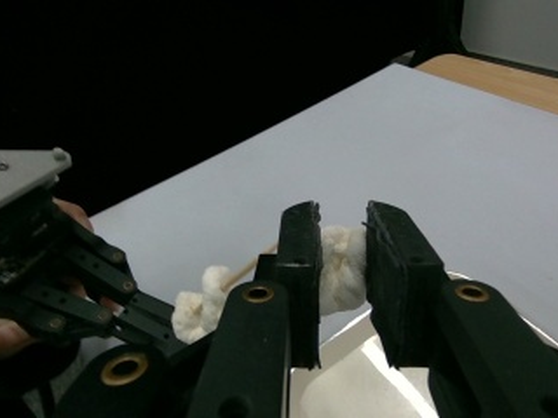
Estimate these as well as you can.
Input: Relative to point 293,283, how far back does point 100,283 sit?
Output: My estimate is 16.1 centimetres.
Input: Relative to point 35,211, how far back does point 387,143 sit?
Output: My estimate is 20.3 centimetres.
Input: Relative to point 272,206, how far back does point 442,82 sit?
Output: My estimate is 8.1 centimetres.
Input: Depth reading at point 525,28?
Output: It's about 131.5 centimetres away.
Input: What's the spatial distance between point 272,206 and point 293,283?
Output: I'd say 32.0 centimetres.
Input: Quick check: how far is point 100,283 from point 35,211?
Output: Around 5.5 centimetres, point to point.
